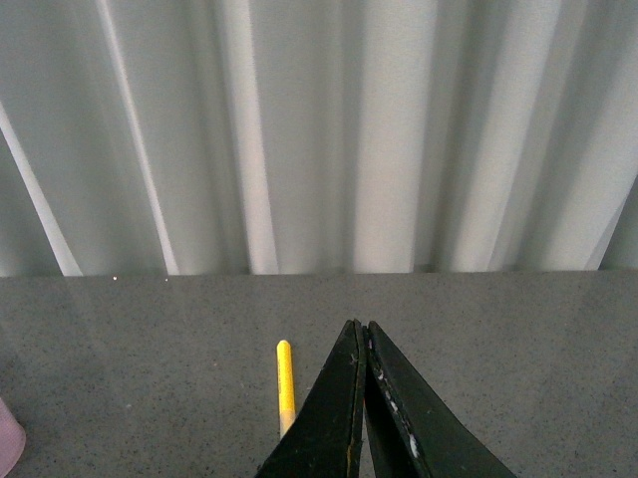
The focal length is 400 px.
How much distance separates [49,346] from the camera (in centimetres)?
48.6

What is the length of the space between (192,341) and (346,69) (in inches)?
15.26

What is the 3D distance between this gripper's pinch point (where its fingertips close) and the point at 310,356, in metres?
0.382

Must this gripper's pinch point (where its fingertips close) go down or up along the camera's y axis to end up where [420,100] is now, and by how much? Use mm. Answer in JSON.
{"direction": "up", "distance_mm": 193}

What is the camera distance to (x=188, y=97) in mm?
495

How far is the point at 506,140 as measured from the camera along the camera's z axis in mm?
495

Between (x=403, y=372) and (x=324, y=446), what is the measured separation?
0.024 m

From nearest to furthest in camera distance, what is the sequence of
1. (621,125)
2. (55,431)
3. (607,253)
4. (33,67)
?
(55,431) < (33,67) < (621,125) < (607,253)

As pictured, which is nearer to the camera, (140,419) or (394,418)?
(394,418)

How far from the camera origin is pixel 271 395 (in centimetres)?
41.8

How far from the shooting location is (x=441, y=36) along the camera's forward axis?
447mm

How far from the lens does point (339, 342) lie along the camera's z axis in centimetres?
8.8

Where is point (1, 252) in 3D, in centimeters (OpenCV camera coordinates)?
(-49.0, 1.3, 60.5)

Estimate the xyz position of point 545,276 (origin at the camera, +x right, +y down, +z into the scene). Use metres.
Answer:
(0.345, 0.050, 0.601)

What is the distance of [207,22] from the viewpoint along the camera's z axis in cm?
46.4

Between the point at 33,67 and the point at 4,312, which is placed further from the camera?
the point at 4,312

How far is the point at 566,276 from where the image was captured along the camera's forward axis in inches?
23.63

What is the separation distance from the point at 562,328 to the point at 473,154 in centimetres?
25.3

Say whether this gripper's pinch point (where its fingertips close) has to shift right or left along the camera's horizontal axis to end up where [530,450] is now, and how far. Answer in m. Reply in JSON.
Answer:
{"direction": "right", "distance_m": 0.189}

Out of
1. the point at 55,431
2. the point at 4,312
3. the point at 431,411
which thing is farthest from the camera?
the point at 4,312

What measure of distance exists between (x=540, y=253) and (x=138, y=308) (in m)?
0.620

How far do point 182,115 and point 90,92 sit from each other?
129 mm

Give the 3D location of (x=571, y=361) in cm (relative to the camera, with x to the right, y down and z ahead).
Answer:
(29.3, 13.7, 45.6)

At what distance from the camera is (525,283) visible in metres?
0.586

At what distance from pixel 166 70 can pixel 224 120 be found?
0.292ft

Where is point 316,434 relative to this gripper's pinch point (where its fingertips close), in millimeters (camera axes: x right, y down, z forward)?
(-8, 8, -37)
